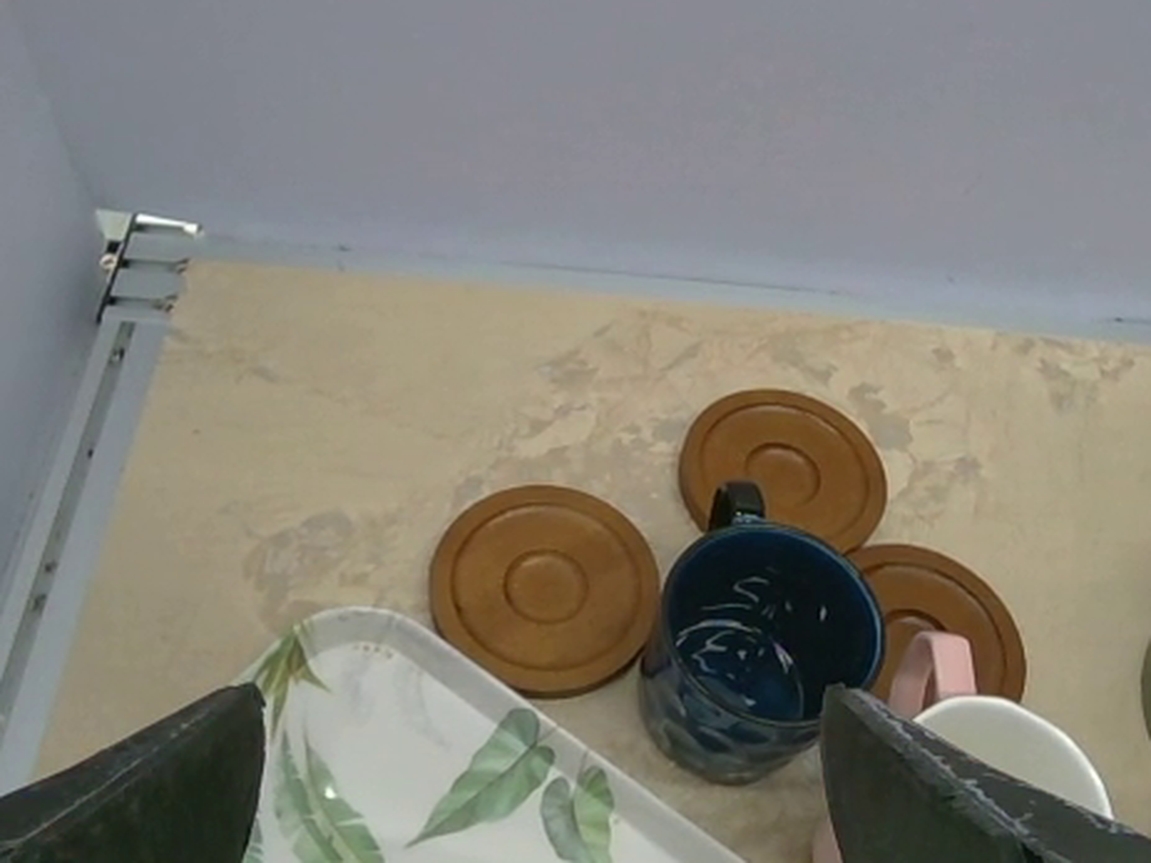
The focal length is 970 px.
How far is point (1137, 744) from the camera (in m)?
0.463
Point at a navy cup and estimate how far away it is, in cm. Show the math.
Location: (766, 620)
Edge pixels: (661, 747), (827, 546)
Apparent size = √((827 - 661)² + (747 - 546)²) = 261 px
True size ≈ 11.2 cm
Depth = focal length × true size / apparent size = 970 × 11.2 / 261 = 41.6 cm
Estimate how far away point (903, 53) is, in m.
0.479
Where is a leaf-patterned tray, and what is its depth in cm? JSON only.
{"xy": [446, 851], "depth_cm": 39.6}
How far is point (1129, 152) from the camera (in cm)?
52.4
